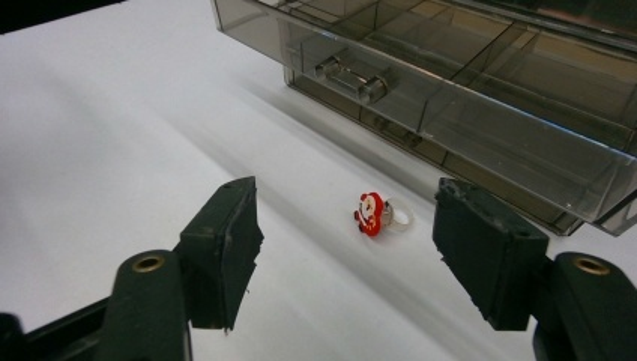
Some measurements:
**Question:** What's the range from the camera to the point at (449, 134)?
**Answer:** 13cm.

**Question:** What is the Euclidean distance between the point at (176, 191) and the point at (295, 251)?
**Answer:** 9cm.

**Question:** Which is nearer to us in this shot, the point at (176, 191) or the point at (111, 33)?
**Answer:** The point at (176, 191).

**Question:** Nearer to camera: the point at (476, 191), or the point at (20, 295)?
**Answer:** The point at (476, 191).

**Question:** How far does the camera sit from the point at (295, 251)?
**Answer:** 18cm.

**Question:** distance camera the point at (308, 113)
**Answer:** 27cm.

